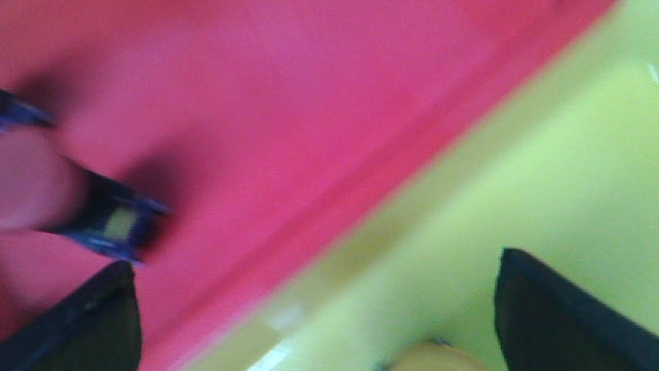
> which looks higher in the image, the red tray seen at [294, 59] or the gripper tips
The red tray seen at [294, 59]
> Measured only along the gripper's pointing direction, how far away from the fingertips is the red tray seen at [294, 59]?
Around 174 mm
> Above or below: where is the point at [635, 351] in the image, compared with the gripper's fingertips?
Below
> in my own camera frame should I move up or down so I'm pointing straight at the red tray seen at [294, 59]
Up
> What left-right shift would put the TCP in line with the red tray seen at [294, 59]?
13 mm left
